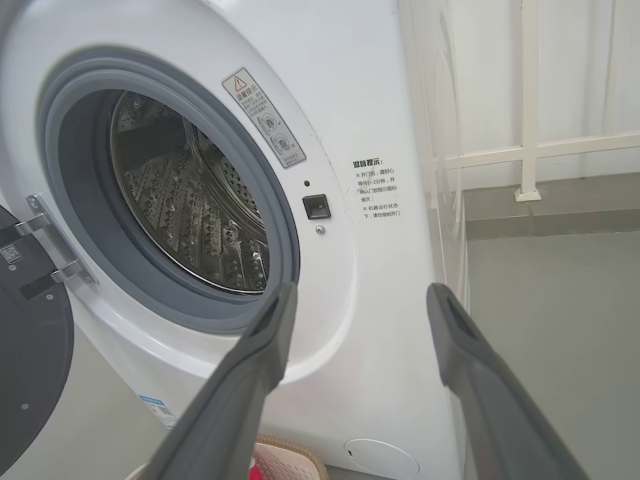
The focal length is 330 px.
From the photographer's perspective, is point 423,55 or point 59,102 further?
point 59,102

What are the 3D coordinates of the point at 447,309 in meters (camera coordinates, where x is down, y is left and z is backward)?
(0.018, -0.033, -0.081)

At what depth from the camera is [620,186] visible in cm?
83.6

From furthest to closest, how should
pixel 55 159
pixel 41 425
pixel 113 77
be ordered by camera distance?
pixel 41 425 > pixel 55 159 > pixel 113 77

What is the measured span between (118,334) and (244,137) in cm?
41.3

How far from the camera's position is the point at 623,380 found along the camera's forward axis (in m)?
0.483

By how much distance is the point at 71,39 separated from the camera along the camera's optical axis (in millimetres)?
295

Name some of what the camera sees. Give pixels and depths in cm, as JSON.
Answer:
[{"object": "white railing", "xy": [529, 101], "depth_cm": 78.6}]

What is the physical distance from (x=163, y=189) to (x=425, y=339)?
56.7 cm

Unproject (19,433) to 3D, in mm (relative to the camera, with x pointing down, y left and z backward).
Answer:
(253, 393, -434)

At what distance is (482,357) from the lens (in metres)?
0.065

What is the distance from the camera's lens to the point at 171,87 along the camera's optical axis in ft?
0.918

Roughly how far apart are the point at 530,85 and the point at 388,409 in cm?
84.5

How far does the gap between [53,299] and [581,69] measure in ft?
3.834

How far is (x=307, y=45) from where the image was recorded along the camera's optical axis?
20.7 cm

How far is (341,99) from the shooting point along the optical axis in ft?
0.708

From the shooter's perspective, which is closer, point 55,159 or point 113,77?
point 113,77

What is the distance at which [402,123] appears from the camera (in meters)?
0.208
